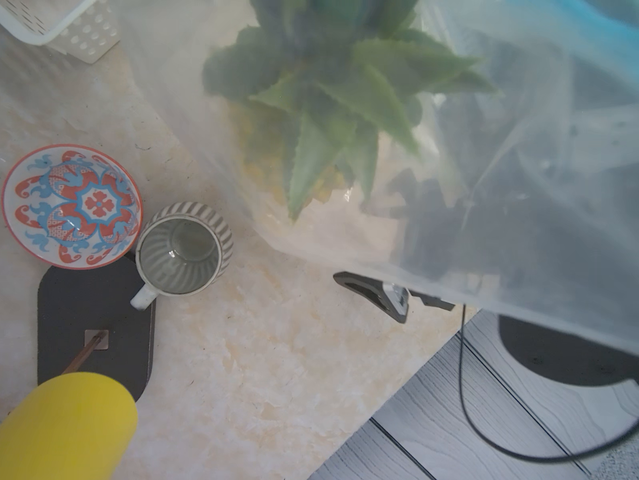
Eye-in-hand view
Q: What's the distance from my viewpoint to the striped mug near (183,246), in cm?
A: 34.3 centimeters.
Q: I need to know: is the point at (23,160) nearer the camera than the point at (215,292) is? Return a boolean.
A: True
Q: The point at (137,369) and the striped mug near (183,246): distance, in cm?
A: 16.5 centimeters.
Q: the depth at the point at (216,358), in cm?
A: 40.4 centimeters.
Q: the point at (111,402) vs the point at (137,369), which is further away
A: The point at (137,369).
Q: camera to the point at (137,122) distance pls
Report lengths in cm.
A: 31.8 centimeters.
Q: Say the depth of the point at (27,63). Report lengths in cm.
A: 28.0 centimeters.
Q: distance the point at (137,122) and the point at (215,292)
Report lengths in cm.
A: 22.1 centimeters.
